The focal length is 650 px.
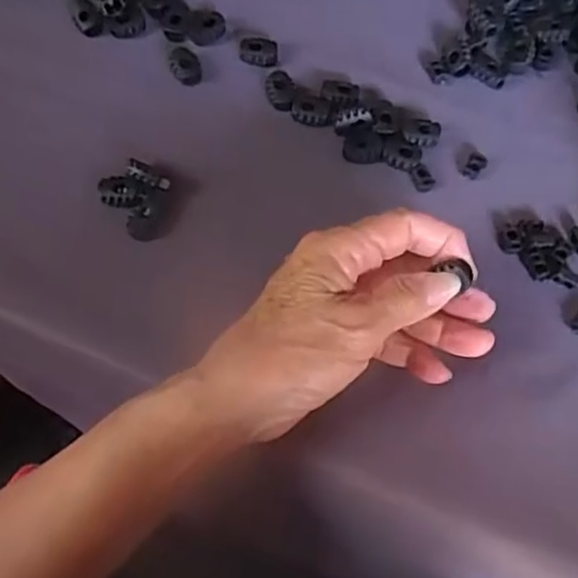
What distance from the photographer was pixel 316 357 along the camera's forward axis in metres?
0.259

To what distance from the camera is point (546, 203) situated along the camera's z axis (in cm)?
36.6

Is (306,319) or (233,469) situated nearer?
(306,319)

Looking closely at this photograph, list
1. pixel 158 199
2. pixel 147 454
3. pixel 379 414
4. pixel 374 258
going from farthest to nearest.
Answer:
1. pixel 158 199
2. pixel 379 414
3. pixel 374 258
4. pixel 147 454

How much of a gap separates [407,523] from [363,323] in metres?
0.122

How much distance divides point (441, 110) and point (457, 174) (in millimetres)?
42

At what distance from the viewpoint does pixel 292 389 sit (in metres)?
0.256

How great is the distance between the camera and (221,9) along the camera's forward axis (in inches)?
16.30

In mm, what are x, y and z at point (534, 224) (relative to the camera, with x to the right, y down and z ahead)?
(132, -35, 355)

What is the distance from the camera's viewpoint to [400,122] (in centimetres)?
37.4

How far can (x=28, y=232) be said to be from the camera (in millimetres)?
392

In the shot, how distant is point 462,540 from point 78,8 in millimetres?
377

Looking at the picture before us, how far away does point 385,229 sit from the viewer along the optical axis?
0.949ft

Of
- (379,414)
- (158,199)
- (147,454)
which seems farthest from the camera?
(158,199)

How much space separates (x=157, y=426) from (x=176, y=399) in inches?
0.51

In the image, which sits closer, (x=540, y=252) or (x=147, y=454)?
(x=147, y=454)

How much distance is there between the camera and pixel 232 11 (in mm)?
416

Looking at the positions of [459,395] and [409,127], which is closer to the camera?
[459,395]

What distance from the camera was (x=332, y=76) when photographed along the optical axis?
0.391m

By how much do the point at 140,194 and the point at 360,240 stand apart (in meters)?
0.139

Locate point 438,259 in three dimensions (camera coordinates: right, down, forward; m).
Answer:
(0.069, -0.014, 0.304)

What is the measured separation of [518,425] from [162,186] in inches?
8.80

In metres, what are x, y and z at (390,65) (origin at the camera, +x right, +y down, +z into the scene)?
(0.061, -0.134, 0.397)
